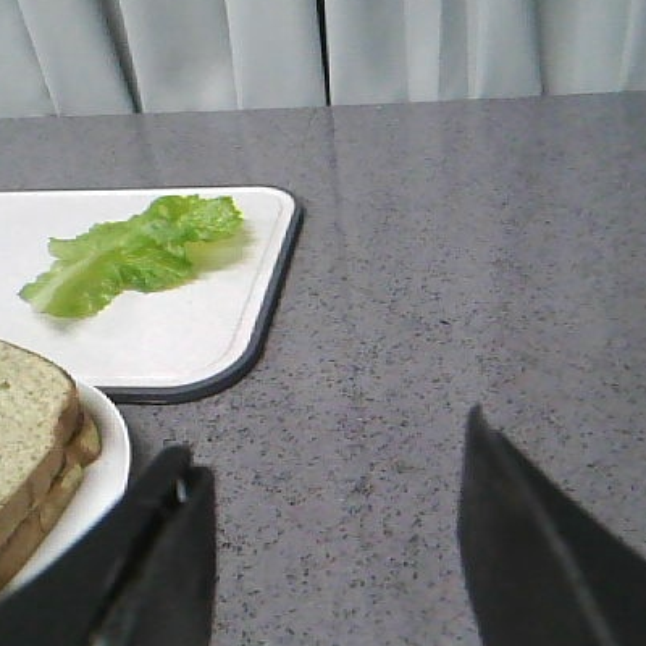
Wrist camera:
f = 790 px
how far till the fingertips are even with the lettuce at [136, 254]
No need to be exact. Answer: 39 cm.
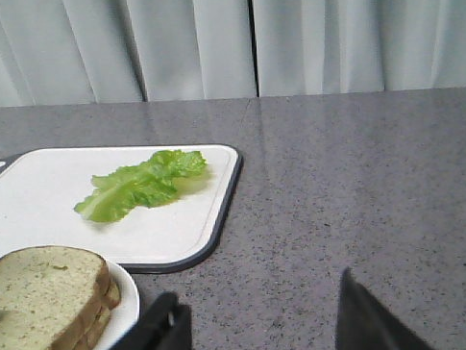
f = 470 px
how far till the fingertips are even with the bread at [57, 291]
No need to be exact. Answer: 21 cm.
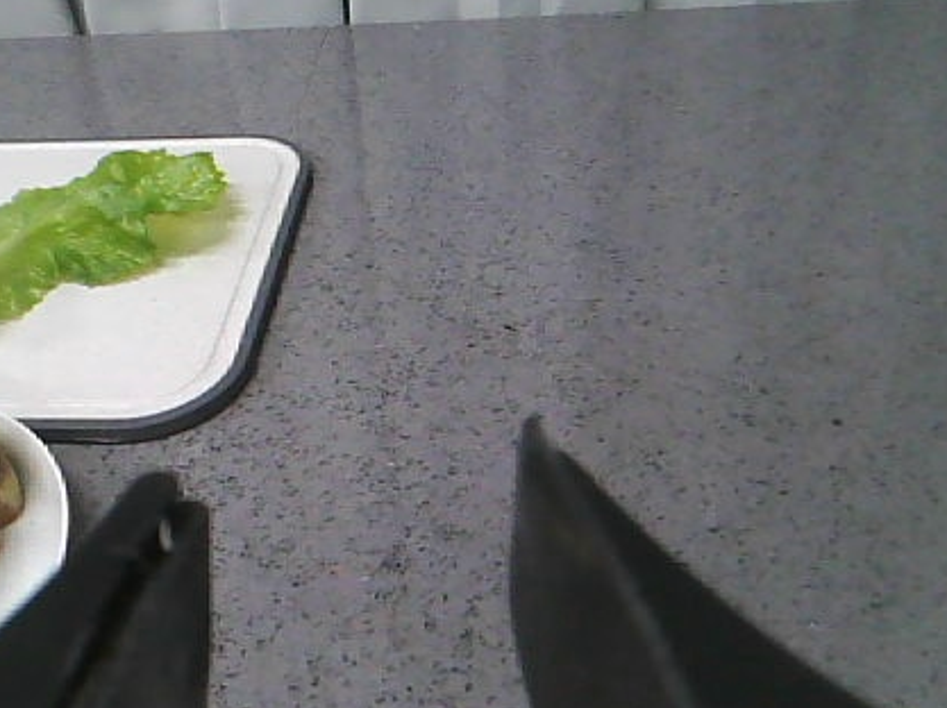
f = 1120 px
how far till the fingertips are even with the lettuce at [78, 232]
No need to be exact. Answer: 39 cm.
